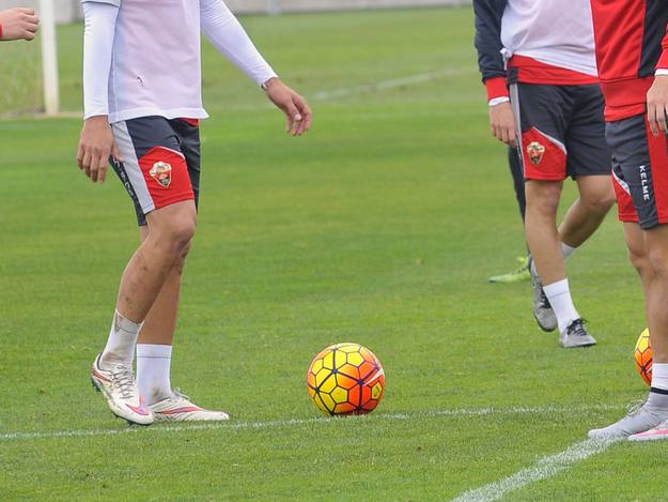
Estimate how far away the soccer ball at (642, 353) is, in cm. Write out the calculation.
Edges: (646, 328), (646, 386)
True size ≈ 24.3 cm
Apparent size = 386 - 328 = 58 px
Focal length ≈ 3890 px
Distance from the camera = focal length · true size / apparent size = 3890 · 24.3 / 58 = 1629.8 cm
